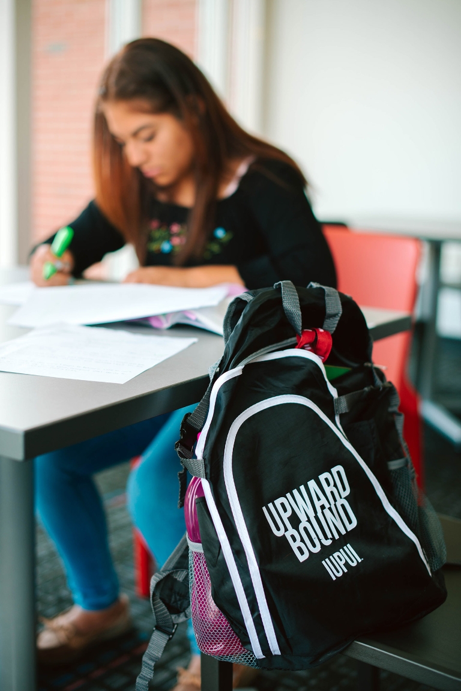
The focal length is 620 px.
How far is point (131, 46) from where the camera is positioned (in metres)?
1.25

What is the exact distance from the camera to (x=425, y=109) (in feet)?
13.0

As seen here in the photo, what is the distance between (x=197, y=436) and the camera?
61 cm

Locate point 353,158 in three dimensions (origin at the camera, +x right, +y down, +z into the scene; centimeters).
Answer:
(84, -128, 423)

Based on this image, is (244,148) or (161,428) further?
(244,148)

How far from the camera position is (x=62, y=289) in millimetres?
1071

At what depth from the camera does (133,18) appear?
3145 mm

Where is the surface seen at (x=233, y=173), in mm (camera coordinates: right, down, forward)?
(7, -377, 1351)

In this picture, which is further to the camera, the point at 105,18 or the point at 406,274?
the point at 105,18

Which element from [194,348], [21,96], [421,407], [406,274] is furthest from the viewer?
[421,407]

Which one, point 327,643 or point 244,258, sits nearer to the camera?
point 327,643

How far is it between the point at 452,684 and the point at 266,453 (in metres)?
0.26

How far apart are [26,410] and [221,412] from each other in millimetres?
169

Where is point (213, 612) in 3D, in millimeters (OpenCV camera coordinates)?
(-16, 255, 589)

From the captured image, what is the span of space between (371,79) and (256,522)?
4.09 meters

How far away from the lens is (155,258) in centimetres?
139

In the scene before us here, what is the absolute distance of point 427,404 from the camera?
2621 mm

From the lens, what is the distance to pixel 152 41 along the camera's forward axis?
1246 mm

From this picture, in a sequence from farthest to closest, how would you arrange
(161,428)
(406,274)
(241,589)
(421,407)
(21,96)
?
(421,407) → (21,96) → (406,274) → (161,428) → (241,589)

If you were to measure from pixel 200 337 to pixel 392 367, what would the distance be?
63 centimetres

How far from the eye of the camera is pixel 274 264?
47.1 inches

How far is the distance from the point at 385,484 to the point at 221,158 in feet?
2.98

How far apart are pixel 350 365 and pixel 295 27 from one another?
164 inches
